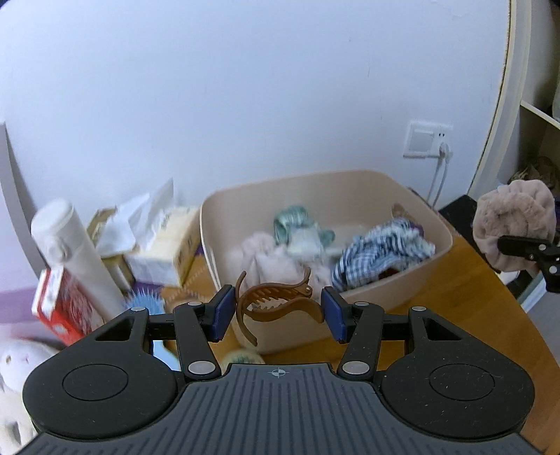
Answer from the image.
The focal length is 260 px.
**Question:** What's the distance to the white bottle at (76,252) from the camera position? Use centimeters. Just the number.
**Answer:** 22.3

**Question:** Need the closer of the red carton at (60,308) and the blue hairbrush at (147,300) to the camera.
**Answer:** red carton

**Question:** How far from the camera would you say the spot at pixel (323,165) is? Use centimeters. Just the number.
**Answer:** 49.3

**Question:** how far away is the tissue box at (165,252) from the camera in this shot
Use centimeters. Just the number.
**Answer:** 32.7

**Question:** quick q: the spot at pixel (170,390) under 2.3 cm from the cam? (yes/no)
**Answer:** No.

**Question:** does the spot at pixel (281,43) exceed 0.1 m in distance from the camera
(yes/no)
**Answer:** Yes.

